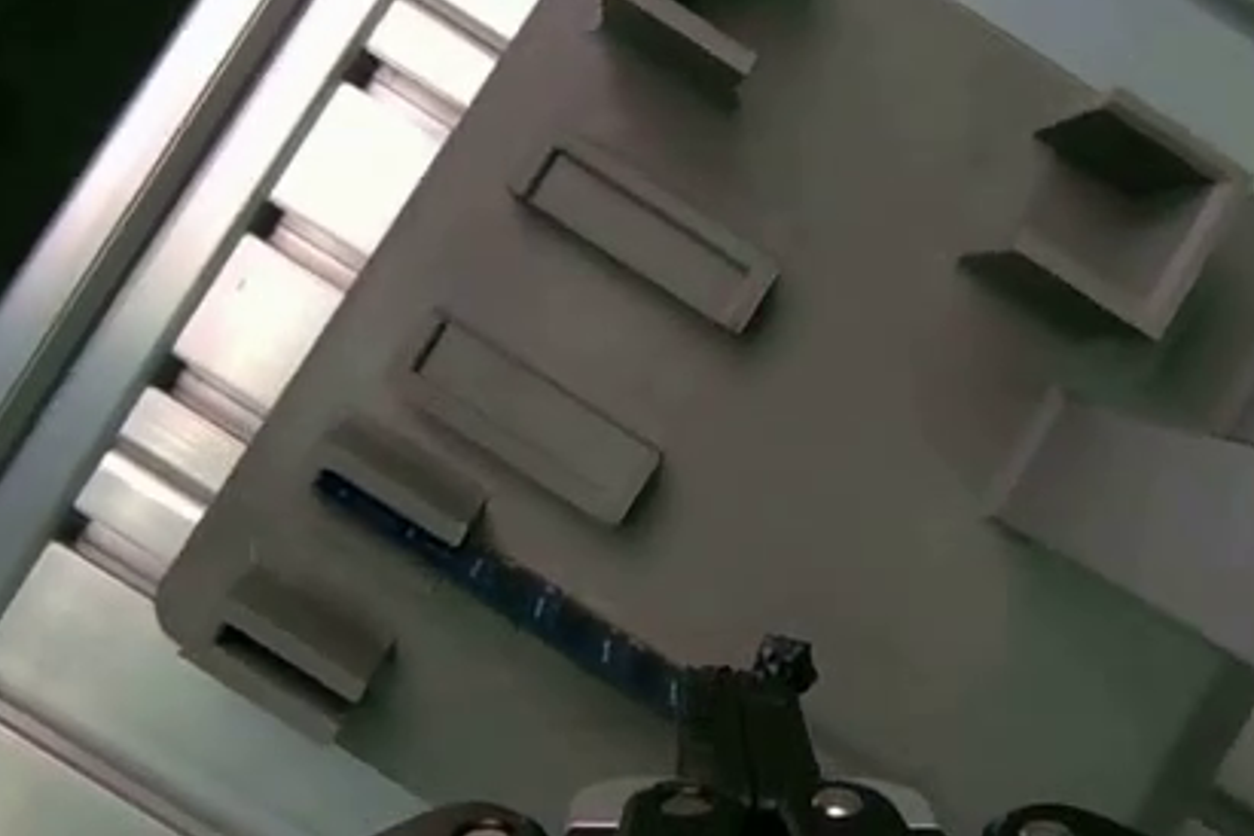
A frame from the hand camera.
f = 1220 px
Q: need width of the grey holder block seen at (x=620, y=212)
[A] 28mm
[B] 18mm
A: [B]
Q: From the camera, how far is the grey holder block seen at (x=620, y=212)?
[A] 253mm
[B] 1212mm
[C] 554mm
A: [A]
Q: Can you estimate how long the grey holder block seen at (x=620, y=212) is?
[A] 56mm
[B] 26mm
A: [A]
